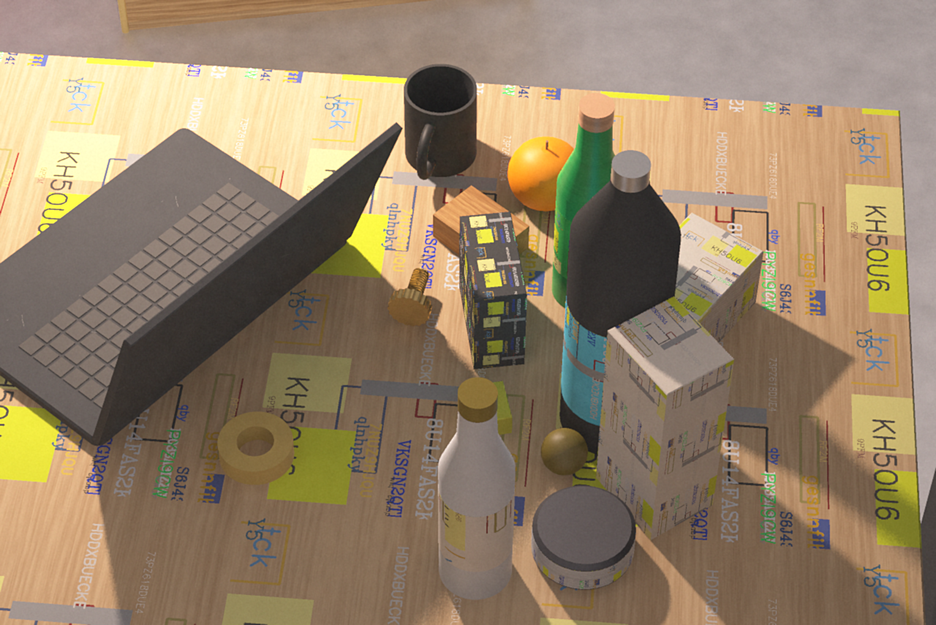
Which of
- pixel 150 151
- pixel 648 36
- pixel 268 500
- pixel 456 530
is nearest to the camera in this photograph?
pixel 456 530

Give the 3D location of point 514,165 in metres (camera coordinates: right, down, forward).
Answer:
(0.043, -0.136, 2.113)

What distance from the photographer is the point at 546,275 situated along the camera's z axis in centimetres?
209.1

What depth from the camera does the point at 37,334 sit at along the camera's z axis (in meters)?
2.025

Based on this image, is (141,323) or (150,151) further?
(150,151)

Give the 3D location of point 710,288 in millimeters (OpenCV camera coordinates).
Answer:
(210, -21, 1989)

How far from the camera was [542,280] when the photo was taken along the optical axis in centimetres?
208.7

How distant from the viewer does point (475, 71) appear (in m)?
3.605

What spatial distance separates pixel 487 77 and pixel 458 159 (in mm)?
1454

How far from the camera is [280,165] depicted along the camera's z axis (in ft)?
7.154

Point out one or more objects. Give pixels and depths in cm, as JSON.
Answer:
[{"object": "bottle", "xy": [612, 281], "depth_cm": 178.9}, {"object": "ball", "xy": [564, 451], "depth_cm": 191.5}]

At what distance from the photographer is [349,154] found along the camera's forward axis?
2.191 metres

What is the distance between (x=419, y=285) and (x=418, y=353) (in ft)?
0.207

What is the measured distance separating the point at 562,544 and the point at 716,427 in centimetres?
15.6

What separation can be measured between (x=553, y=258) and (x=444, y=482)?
0.348 meters

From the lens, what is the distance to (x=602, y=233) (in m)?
1.775

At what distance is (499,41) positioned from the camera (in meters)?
3.650

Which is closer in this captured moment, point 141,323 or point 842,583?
point 842,583
